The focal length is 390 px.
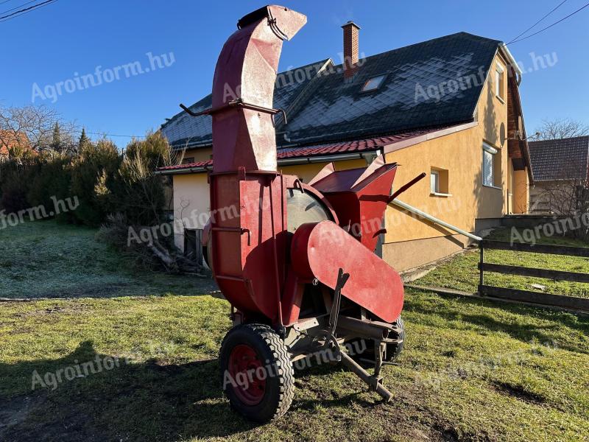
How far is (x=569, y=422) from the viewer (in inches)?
129

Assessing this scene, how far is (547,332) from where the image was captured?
18.4ft

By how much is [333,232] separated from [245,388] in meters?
1.60

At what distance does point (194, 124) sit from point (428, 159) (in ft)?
43.1

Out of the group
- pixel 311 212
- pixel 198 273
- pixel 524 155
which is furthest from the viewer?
pixel 524 155

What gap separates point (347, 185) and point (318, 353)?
176 centimetres

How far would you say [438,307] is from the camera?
22.3 feet

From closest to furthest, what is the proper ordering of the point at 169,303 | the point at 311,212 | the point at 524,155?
the point at 311,212 → the point at 169,303 → the point at 524,155

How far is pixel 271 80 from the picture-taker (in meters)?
3.67

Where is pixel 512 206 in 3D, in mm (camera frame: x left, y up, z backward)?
(-11266, 743, -20234)

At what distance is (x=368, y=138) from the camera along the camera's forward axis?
12.2 m

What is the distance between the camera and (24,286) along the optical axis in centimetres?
895

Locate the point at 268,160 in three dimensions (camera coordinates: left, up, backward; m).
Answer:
(0.23, 0.54, -3.49)

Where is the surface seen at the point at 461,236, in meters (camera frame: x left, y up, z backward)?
(-5.02, -0.48, -11.76)

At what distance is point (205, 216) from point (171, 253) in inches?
58.8

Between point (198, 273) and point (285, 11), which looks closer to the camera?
point (285, 11)

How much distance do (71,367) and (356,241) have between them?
11.7 feet

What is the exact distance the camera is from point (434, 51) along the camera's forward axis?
15156mm

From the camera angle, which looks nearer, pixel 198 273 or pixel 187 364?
pixel 187 364

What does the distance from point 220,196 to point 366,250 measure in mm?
1470

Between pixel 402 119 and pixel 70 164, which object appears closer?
pixel 402 119

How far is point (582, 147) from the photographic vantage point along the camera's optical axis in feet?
80.6

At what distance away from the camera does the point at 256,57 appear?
3.52m
